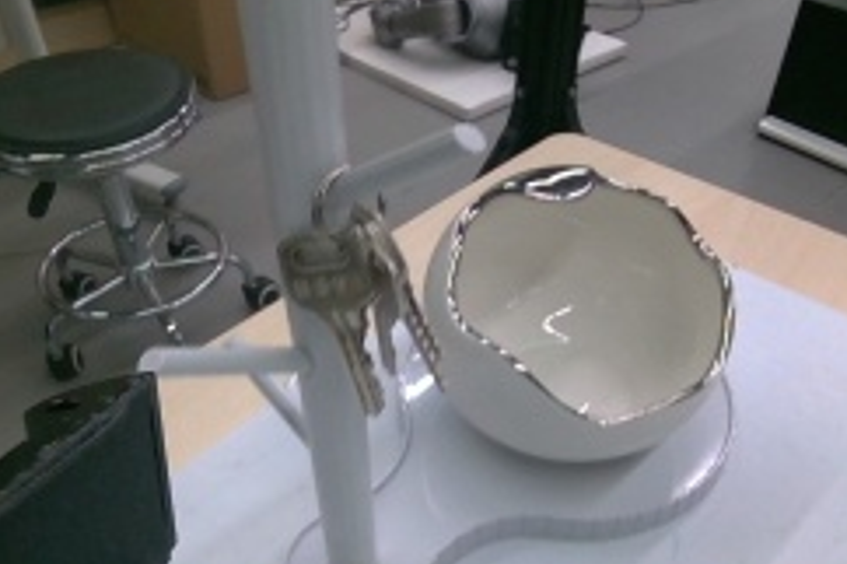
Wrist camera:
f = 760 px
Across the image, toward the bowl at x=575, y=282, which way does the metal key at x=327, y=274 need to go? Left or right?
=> right
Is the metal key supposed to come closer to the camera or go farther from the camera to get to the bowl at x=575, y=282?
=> farther
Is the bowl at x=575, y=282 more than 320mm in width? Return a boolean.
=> false
